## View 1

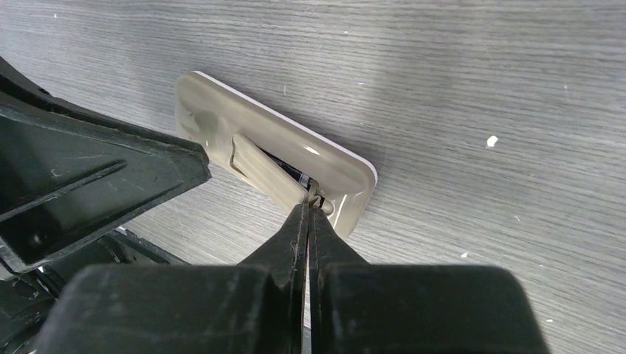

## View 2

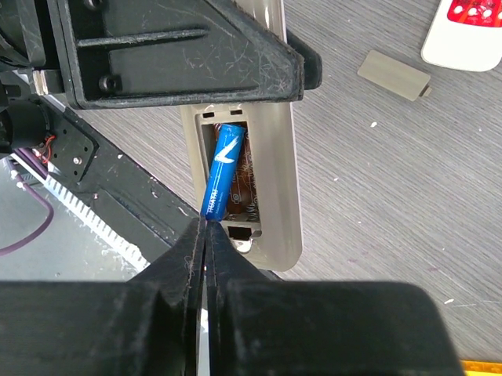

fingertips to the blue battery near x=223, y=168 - 2.8cm
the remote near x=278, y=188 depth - 13.9cm
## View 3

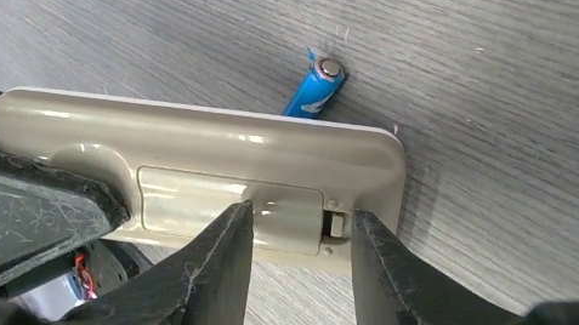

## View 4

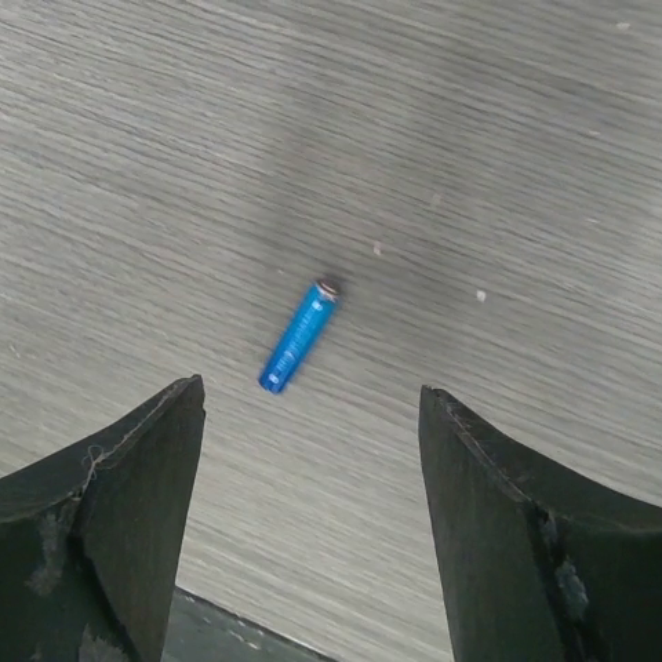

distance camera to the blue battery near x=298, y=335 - 19.4cm
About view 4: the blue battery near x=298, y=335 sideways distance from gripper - Left 0.4cm
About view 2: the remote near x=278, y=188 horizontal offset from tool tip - Right 3.1cm
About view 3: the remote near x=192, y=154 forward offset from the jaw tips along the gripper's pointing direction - 1.6cm
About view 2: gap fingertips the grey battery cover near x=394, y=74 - 24.8cm
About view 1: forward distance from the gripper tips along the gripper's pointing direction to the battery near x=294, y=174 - 2.3cm
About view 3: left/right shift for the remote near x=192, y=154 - Left 3.1cm
